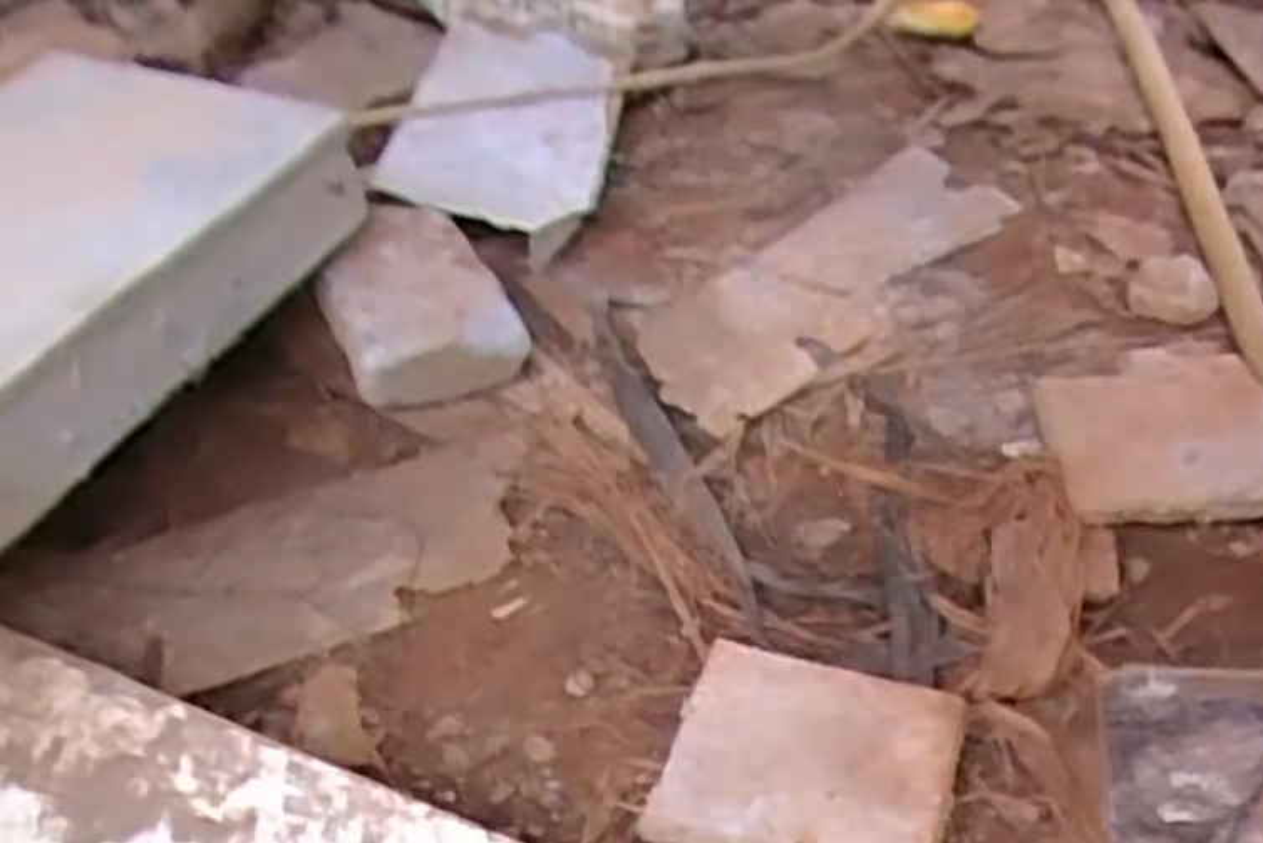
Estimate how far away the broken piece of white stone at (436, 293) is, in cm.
60.3
